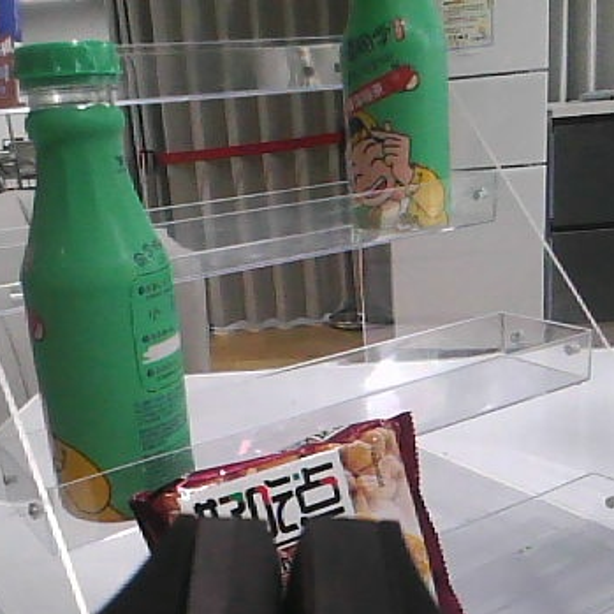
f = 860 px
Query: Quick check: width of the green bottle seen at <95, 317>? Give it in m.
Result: 0.065 meters.
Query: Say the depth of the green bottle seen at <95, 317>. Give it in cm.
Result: 36.4 centimeters.
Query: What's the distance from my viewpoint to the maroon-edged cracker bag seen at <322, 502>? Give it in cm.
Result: 38.6 centimeters.
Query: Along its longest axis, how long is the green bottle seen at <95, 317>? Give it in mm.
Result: 199 millimeters.
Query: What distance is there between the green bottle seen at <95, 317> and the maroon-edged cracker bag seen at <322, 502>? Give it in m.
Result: 0.128 meters.
